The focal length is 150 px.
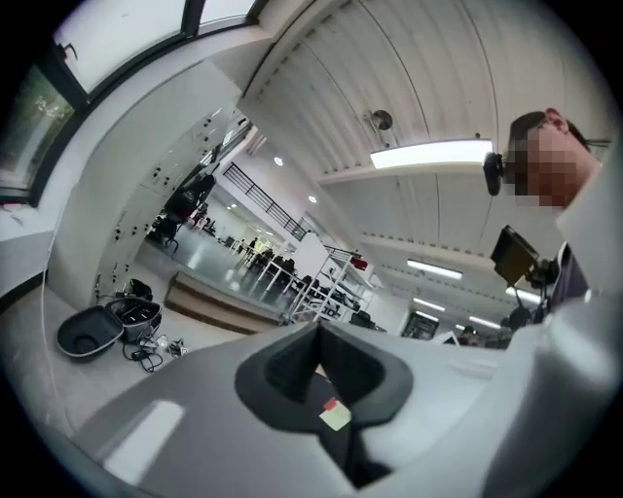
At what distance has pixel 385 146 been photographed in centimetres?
153.3

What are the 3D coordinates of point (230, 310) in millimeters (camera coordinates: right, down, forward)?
(-1215, 868, 1823)

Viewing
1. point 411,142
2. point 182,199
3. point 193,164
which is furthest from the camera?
point 182,199

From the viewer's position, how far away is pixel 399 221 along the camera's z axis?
8.540 ft

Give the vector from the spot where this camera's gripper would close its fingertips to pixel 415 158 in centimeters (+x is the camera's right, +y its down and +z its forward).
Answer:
(96.6, -95.8, 103.0)

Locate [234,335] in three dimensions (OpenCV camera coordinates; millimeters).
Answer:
(-1017, 1064, 1537)

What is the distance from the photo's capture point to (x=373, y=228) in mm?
3338

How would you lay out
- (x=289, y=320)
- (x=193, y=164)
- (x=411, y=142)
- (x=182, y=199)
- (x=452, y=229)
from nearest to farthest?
1. (x=193, y=164)
2. (x=411, y=142)
3. (x=182, y=199)
4. (x=452, y=229)
5. (x=289, y=320)

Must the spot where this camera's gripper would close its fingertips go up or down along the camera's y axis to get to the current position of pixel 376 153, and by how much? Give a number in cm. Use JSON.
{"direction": "up", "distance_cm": 109.8}

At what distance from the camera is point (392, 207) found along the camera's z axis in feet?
7.87

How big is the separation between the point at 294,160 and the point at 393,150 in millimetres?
1666

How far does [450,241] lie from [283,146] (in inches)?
133.20

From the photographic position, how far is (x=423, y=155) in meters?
1.06

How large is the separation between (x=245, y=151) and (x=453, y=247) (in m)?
9.07

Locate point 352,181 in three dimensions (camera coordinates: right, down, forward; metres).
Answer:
(0.646, -1.200, 2.389)

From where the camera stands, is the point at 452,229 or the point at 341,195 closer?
the point at 452,229

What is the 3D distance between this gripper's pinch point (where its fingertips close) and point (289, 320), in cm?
291.8

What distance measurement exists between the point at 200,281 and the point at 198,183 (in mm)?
1422

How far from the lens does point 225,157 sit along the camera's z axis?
506.6 cm

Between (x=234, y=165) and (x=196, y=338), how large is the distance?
25.752 feet

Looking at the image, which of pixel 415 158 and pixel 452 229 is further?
pixel 452 229

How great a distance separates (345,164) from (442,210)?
1.69 metres

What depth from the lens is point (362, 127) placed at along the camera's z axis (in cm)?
147.3

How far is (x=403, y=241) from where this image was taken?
3.06m

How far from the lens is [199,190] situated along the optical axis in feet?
5.61

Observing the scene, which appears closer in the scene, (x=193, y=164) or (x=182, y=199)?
(x=193, y=164)

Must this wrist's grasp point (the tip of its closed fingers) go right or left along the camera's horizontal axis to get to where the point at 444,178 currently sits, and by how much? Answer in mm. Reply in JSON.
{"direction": "right", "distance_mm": 1589}
